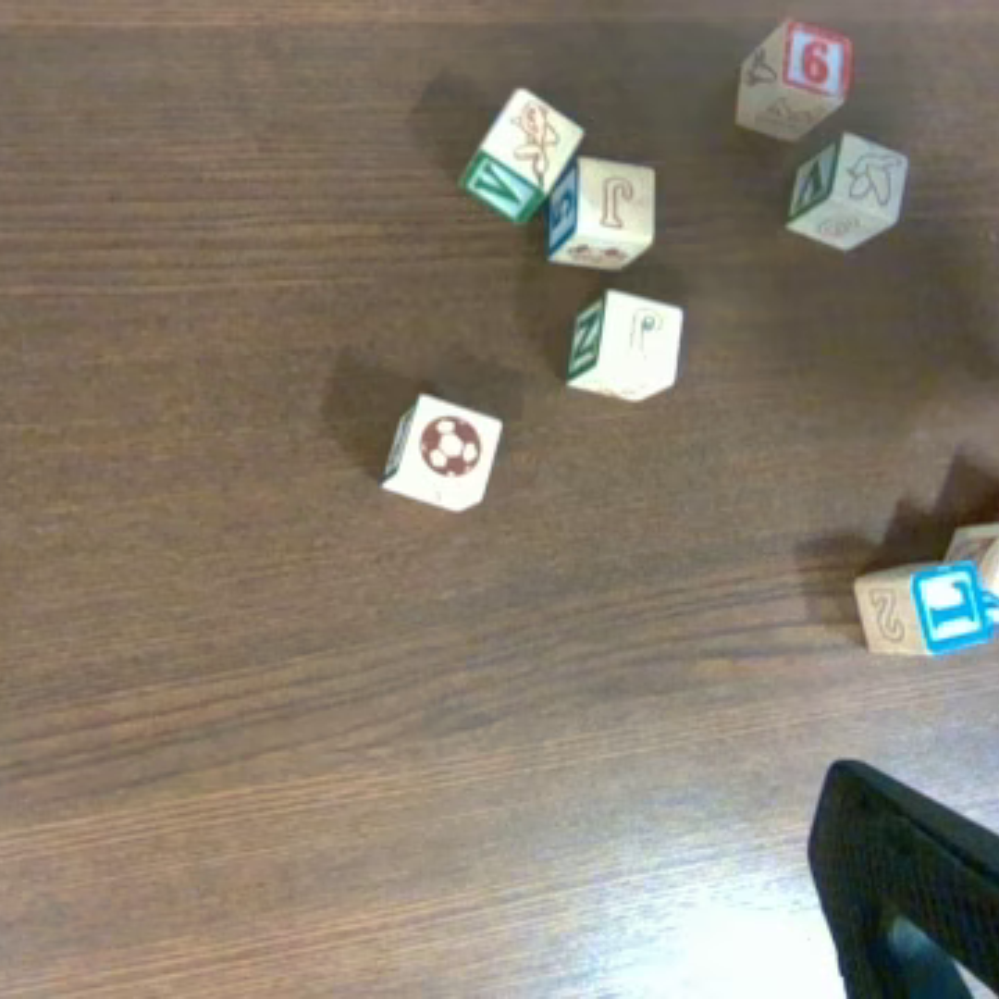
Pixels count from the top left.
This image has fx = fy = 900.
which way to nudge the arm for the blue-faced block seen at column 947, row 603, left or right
right
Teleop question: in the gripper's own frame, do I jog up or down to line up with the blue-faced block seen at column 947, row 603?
down
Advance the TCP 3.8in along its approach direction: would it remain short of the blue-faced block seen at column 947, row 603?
yes
